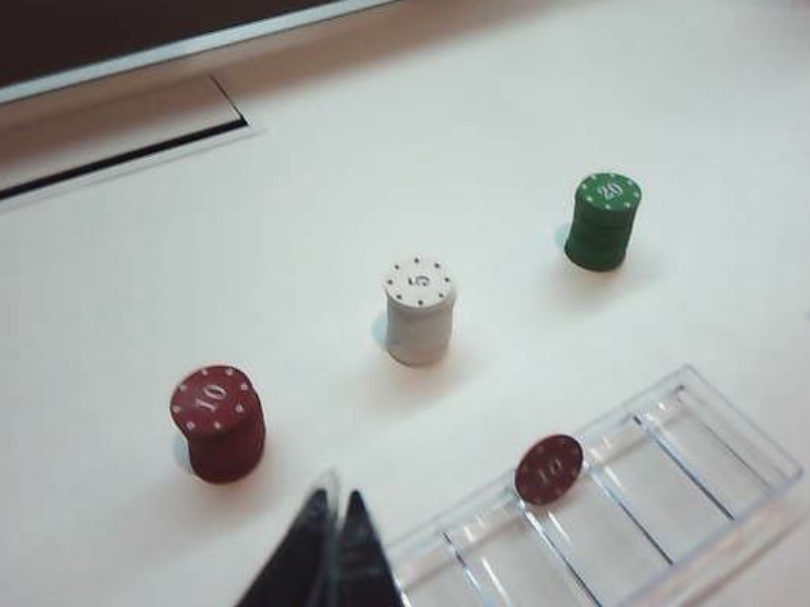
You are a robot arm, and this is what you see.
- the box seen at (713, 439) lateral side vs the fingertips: Right.
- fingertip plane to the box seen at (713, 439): 8.4 in.
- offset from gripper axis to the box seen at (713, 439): Right 6.8 in / down 7.8 in.
